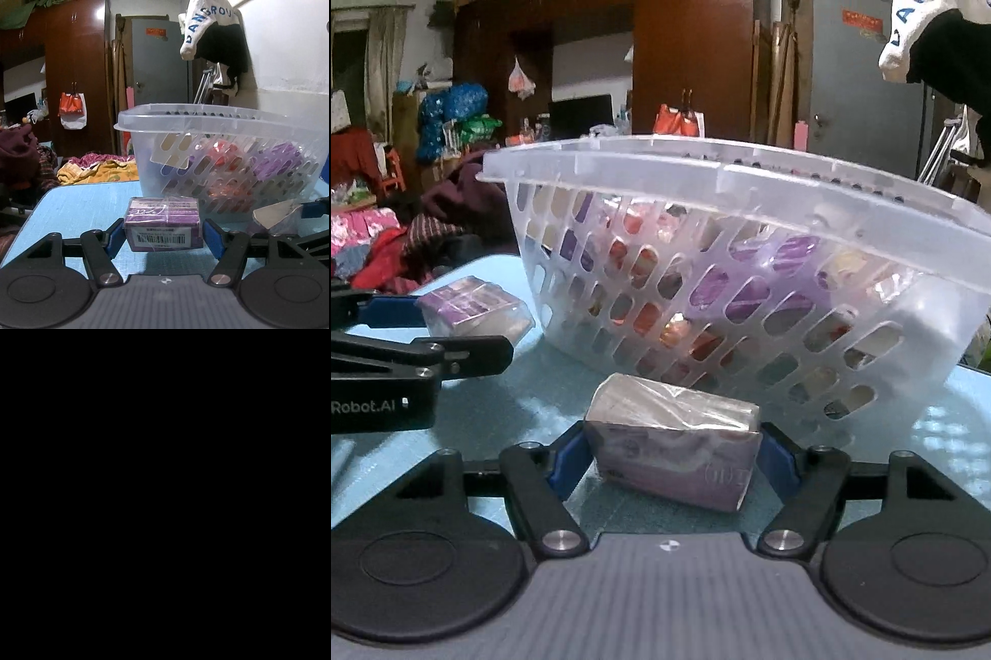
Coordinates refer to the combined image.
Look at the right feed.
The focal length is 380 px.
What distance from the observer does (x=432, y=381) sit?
0.346 ft

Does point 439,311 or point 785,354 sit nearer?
point 785,354

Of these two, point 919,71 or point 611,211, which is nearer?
point 611,211

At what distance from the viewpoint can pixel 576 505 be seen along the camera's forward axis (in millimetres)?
149

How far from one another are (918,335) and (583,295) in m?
0.163

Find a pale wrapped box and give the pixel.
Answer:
(676,441)

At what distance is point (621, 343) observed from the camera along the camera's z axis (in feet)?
0.666

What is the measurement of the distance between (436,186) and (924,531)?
1225 millimetres

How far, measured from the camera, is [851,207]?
0.092 m

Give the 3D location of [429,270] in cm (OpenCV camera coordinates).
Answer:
(-60.3, -15.8, 84.5)

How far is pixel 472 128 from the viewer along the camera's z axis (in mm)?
2411

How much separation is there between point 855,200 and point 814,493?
77 mm

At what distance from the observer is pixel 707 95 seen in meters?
1.949

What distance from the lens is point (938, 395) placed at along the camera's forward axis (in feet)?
0.682

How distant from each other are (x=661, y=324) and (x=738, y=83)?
2242 mm

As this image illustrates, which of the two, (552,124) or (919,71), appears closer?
(919,71)

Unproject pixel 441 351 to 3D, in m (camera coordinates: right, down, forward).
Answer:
(-0.079, 0.007, 0.120)

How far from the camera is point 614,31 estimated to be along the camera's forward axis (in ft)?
7.341
